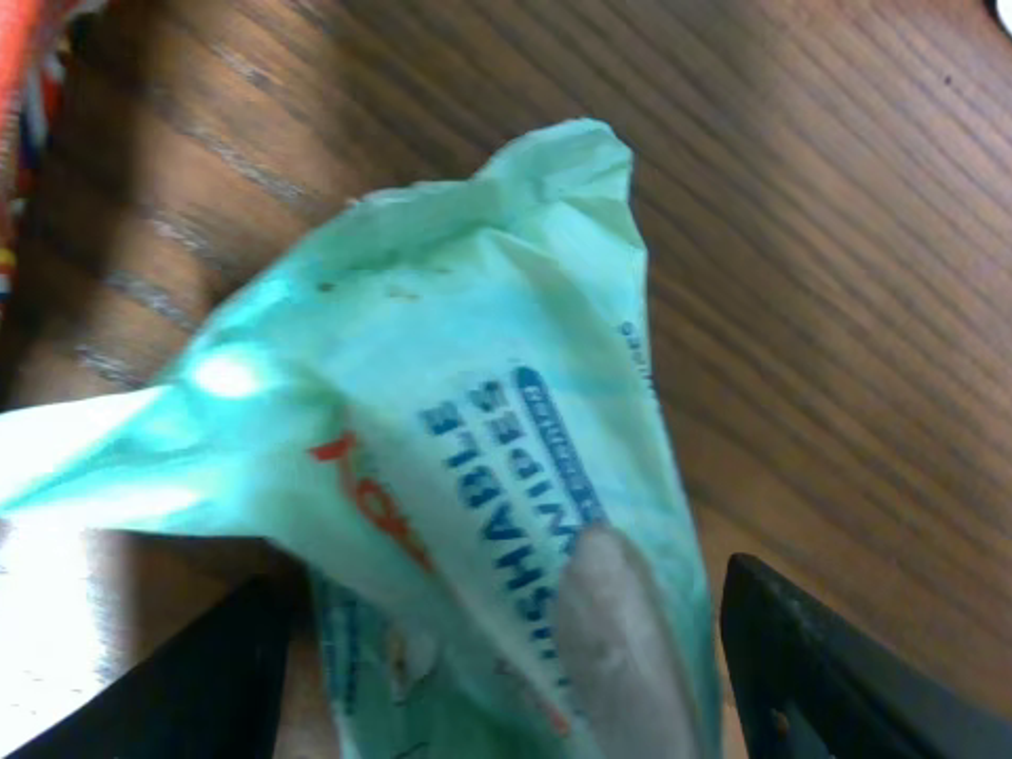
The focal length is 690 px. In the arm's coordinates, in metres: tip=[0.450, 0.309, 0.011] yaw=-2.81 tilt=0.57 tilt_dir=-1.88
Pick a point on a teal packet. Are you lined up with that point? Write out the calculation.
Teal packet: at (399, 422)
Spot straight below the gripper: (483, 627)
Error right in the image: about -0.017 m
Error up in the image: about 0.029 m
Image right, in the arm's axes = (cos(yaw), sin(yaw)) = (cos(-2.81), sin(-2.81)) = (-0.946, -0.326)
Image up, in the arm's axes = (-sin(yaw), cos(yaw)) = (0.326, -0.946)
Move = error right * image right + error up * image up = -0.017 * (-0.946, -0.326) + 0.029 * (0.326, -0.946) = (0.026, -0.022) m
Goal = tip + move = (0.450, 0.309) + (0.026, -0.022) = (0.476, 0.287) m
Length of the move = sqrt(0.026^2 + (-0.022)^2) = 0.034 m
Lined up (within 0.02 m)? 0.034 >= 0.02, so no
